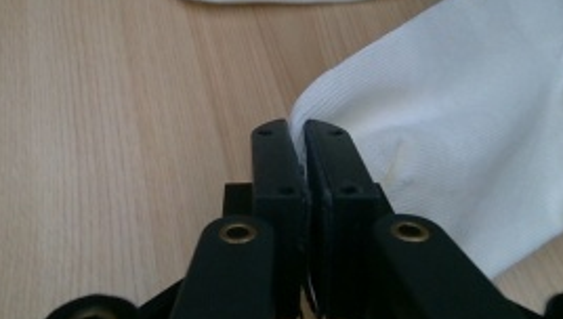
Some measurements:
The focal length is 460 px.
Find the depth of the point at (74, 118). around 15.5cm
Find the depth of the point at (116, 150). around 15.2cm
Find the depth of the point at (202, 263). around 6.3cm
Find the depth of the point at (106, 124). around 15.6cm
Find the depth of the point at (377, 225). around 7.2cm
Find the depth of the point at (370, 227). around 7.3cm
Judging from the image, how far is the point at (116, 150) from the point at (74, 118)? around 2.0cm
